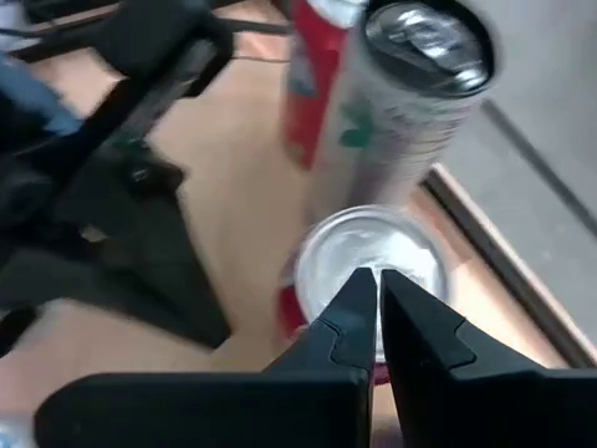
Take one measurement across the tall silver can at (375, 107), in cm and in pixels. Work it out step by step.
Actual size ≈ 5.1 cm
Edges: (331, 95), (456, 131)
Size in pixels = sqrt((456 - 331)^2 + (131 - 95)^2) = 130 px
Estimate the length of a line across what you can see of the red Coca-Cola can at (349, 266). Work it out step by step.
Actual size ≈ 5.7 cm
Edges: (282, 284), (437, 245)
Size in pixels = sqrt((437 - 282)^2 + (284 - 245)^2) = 160 px
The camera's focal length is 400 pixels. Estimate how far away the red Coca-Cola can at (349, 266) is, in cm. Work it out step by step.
Depth = focal length * actual size / size in pixels = 400 * 5.7 / 160 = 14.2 cm
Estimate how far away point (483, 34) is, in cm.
14.8
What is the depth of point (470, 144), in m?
1.657
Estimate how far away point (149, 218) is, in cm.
16.1
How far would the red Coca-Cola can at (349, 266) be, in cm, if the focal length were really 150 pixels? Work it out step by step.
Depth = focal length * actual size / size in pixels = 150 * 5.7 / 160 = 5.3 cm
